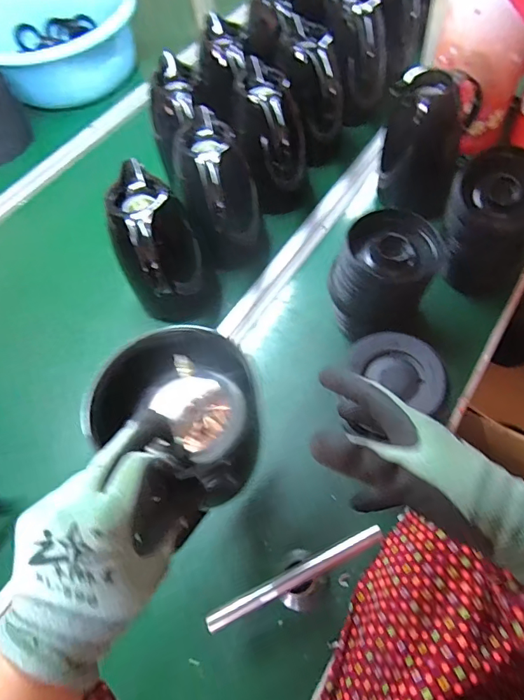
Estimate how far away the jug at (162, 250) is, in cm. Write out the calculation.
Endpoints: (123, 161), (200, 318)
True span ≈ 25.0 cm
Apparent span = sqrt((200 - 123)^2 + (318 - 161)^2) = 175 px
Focal length ≈ 440 px
Depth = focal length * true span / apparent span = 440 * 25.0 / 175 = 62.9 cm
